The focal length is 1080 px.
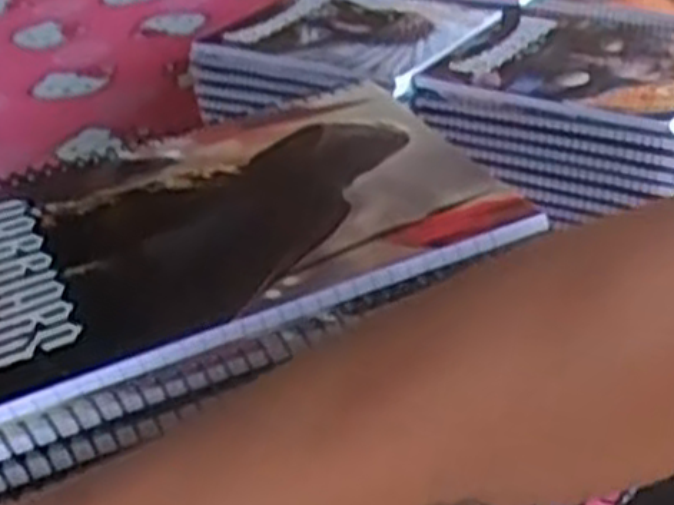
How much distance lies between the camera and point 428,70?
792mm

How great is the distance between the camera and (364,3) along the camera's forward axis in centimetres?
92.2

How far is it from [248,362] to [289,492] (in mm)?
74

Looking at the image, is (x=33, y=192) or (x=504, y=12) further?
(x=504, y=12)

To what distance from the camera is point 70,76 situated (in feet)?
3.962

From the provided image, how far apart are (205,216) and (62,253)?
0.050m

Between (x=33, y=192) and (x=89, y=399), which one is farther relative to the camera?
(x=33, y=192)

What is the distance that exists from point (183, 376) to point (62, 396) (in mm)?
35

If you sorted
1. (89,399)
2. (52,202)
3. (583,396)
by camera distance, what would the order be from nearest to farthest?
(583,396), (89,399), (52,202)

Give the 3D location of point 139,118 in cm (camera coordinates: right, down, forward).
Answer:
(-19.5, -13.4, 111.3)

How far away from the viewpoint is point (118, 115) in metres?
1.122

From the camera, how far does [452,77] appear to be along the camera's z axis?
784 mm

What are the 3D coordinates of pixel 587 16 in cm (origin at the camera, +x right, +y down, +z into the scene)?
(19.9, -18.8, 84.9)

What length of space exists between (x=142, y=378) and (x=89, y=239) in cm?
8.5

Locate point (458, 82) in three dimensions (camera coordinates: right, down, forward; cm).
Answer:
(8.7, -12.2, 77.1)

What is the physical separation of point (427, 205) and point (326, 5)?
0.583 metres

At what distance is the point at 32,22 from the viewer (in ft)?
4.523

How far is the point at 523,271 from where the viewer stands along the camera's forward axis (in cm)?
28.2

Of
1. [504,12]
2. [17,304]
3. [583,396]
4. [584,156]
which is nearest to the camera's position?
[583,396]

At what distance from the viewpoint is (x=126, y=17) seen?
1.356 m

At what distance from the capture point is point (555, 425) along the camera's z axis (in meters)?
0.265

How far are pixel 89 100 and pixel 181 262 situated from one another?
81.9 centimetres

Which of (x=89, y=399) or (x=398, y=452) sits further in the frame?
(x=89, y=399)
